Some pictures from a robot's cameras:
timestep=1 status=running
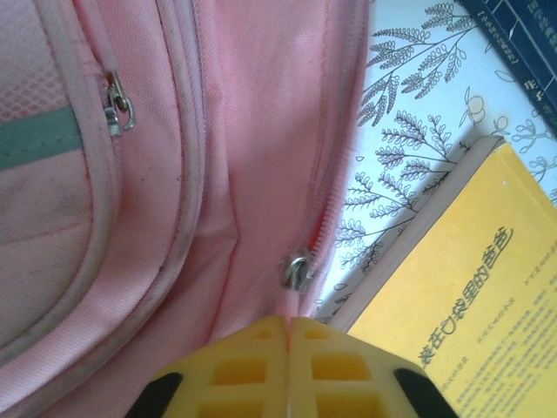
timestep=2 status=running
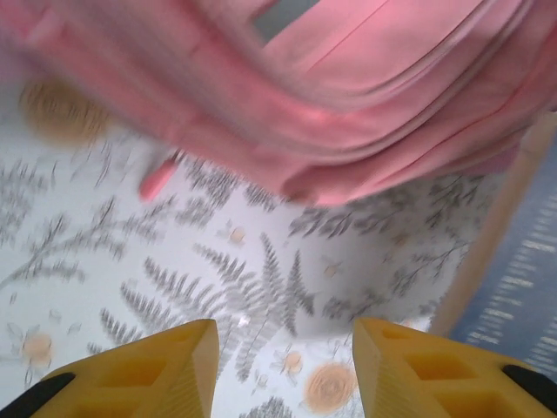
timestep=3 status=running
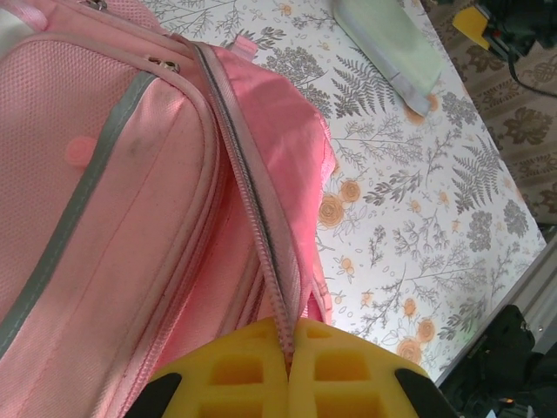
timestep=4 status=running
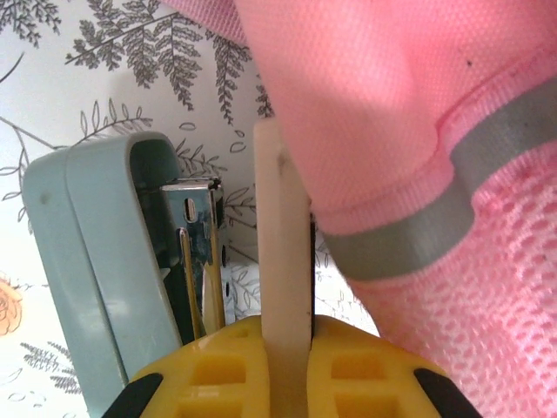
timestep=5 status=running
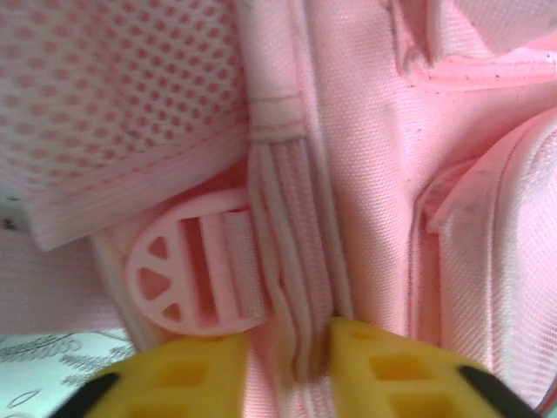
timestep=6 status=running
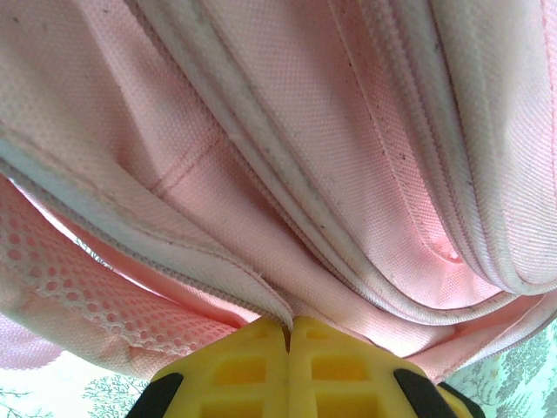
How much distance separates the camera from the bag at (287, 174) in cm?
8.4 cm or so.
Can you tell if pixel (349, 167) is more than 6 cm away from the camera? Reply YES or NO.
YES
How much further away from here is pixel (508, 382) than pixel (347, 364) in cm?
Estimated 35.1 cm.
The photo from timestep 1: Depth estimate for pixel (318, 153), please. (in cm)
Depth: 10.4 cm.
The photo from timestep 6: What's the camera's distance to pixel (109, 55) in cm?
I'd say 7.2 cm.
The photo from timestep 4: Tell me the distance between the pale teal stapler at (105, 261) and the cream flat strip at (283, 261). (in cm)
~4.3 cm
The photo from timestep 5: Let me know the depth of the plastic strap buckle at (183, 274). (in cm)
It's about 8.2 cm away.
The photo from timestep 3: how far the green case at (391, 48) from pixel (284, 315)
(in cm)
The distance is about 44.3 cm.
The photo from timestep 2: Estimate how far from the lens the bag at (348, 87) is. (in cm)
It's roughly 14.7 cm from the lens.
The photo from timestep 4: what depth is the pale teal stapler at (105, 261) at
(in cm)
8.0 cm from the camera.
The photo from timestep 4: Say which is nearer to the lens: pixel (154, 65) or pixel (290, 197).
Closer: pixel (290, 197)
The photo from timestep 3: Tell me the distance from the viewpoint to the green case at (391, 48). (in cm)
I'd estimate 43.1 cm.
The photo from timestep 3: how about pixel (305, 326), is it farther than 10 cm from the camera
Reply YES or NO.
NO
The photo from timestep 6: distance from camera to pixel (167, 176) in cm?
Close to 8.0 cm.
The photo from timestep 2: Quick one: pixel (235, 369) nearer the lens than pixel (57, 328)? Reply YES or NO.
NO
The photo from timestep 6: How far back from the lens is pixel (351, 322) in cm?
About 11.0 cm.
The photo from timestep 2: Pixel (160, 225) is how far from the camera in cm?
It's roughly 19.9 cm from the lens.
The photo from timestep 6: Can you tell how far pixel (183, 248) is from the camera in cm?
Close to 7.8 cm.
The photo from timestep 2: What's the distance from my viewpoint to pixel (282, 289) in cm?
About 23.1 cm from the camera.
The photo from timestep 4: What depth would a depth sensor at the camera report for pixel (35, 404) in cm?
Roughly 13.4 cm.
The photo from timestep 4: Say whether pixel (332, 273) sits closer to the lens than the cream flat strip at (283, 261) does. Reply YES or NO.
NO
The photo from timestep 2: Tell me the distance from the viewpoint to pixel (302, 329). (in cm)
It's about 24.0 cm away.
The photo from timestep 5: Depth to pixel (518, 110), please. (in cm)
11.8 cm or so.
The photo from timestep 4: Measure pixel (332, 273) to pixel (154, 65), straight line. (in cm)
Somewhere around 8.8 cm.
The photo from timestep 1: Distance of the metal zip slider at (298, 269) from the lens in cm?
I'd say 9.4 cm.
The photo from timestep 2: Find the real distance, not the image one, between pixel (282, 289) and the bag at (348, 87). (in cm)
Straight line: 13.9 cm.
